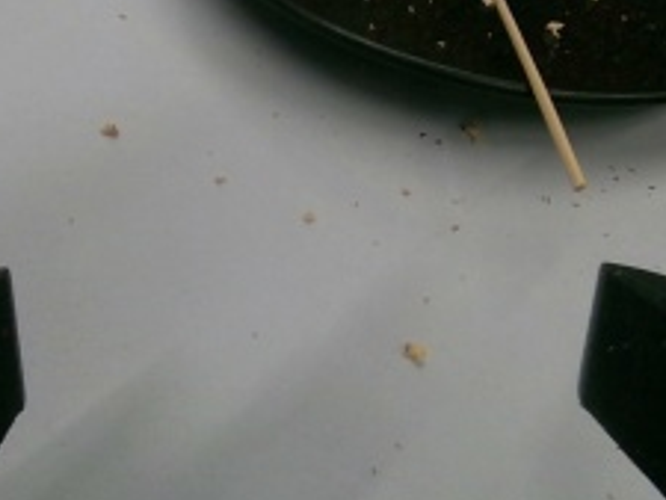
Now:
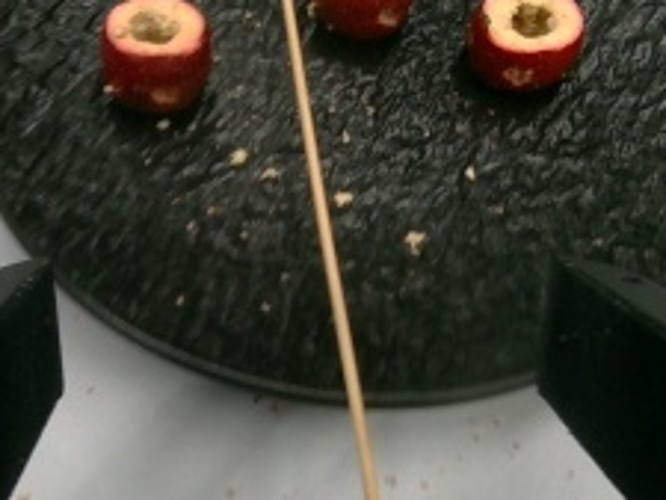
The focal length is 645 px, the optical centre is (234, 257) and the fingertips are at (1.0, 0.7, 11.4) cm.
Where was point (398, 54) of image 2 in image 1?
out of view
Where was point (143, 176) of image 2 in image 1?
out of view
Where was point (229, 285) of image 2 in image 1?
[406, 30]
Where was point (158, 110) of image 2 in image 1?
out of view
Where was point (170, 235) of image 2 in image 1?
out of view
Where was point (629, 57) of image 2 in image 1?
out of view
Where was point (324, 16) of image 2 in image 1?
out of view
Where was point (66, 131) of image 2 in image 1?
out of view
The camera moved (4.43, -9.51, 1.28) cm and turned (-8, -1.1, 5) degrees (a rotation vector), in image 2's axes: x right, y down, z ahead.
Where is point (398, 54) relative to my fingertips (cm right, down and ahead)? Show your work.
In image 1: out of view, so can't triangulate
Estimated depth ≈ 18.9 cm
Right of the camera = (x − centre x) × depth / focal length = (398 − 234) × 18.9 / 645 = 4.8 cm
Down from the camera = (y − centre y) × depth / focal length = (54 − 257) × 18.9 / 645 = -5.9 cm
From the fingertips = (right, down, depth) − fingertips = (4.8, -5.9, 18.9) − (1.0, 0.7, 11.4) = (3.8, -6.6, 7.5) cm
Between the fingers? no
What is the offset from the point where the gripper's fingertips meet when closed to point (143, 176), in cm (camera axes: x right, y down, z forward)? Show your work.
In image 1: out of view, so can't triangulate
Estimated depth ≈ 16.5 cm
Right of the camera = (x − centre x) × depth / focal length = (143 − 234) × 16.5 / 645 = -2.3 cm
Down from the camera = (y − centre y) × depth / focal length = (176 − 257) × 16.5 / 645 = -2.1 cm
From the fingertips = (right, down, depth) − fingertips = (-2.3, -2.1, 16.5) − (1.0, 0.7, 11.4) = (-3.3, -2.8, 5.1) cm
Between the fingers? no
